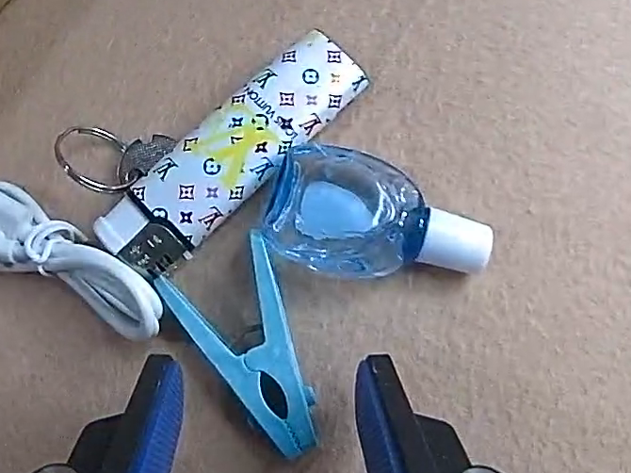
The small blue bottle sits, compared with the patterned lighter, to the right in the photo.
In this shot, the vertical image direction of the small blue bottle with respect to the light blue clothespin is up.
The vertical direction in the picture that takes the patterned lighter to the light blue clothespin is down.
